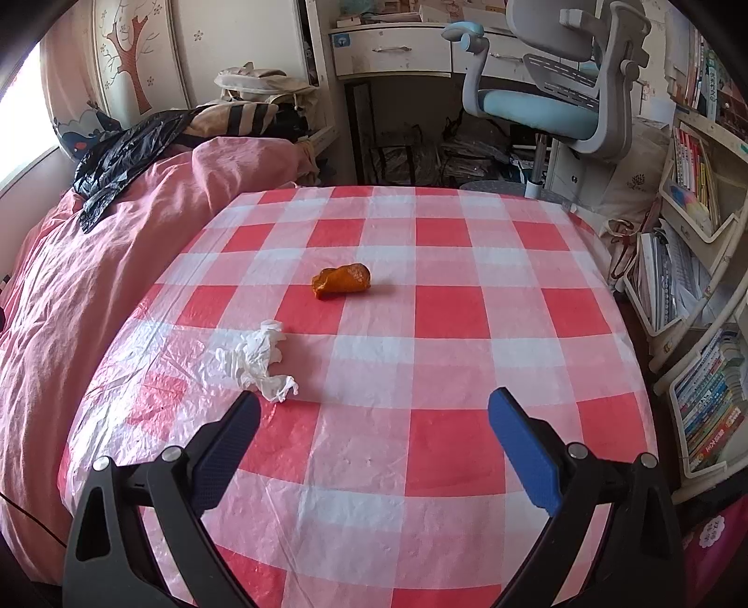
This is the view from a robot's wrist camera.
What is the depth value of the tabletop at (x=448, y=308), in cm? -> Depth: 21.5 cm.
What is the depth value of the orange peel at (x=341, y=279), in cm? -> Depth: 22.4 cm.
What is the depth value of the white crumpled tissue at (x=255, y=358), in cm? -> Depth: 17.6 cm.
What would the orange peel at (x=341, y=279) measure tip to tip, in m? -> My estimate is 0.049 m.
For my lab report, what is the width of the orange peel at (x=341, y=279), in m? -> Roughly 0.023 m.
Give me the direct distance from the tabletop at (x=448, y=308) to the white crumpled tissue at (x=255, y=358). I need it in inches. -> About 5.7 in, straight-line.
